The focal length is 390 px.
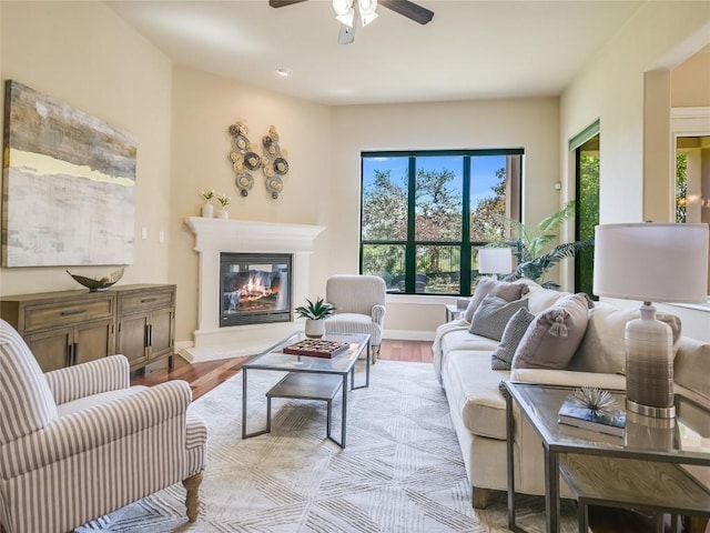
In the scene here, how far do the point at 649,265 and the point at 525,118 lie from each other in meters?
4.57

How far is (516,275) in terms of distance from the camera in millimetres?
4668

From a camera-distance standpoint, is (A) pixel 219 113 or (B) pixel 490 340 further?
(A) pixel 219 113

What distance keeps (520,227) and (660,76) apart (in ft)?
7.02

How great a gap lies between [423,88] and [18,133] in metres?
4.10

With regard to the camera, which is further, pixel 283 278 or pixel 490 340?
pixel 283 278

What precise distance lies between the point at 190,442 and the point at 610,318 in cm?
207

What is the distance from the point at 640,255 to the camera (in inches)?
52.9

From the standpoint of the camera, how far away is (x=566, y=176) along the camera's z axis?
195 inches

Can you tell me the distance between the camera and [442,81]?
4.72 metres

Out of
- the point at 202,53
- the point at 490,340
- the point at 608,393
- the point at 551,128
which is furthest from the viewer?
the point at 551,128

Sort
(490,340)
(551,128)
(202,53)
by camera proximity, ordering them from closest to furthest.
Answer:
(490,340)
(202,53)
(551,128)

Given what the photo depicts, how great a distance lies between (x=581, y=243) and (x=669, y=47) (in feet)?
6.07

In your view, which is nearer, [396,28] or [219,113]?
[396,28]

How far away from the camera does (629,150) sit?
3.35 metres

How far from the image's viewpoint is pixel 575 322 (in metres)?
1.99

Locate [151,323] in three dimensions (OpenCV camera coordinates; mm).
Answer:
(-1876, 526, 3625)

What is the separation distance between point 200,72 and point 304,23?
1.73 metres

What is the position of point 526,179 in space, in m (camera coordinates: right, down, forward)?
(2.30, -1.17, 5.29)

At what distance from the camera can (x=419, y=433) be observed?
99.9 inches

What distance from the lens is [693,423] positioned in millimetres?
1328

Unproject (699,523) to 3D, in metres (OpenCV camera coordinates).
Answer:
(1.28, 0.96, 1.47)

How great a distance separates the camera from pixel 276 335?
5.10 meters
